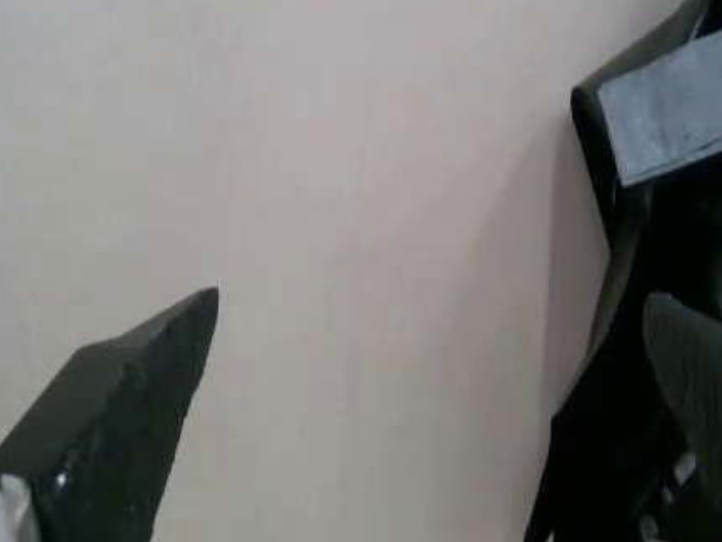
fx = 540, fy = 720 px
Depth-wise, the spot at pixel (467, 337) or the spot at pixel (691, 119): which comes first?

the spot at pixel (691, 119)

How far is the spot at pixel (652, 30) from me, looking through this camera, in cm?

36.2 cm

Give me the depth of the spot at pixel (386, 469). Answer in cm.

43.7 cm

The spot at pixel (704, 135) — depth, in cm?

29.3 cm

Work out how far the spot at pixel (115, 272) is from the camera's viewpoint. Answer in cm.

39.9 cm

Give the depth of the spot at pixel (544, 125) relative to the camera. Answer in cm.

39.1 cm

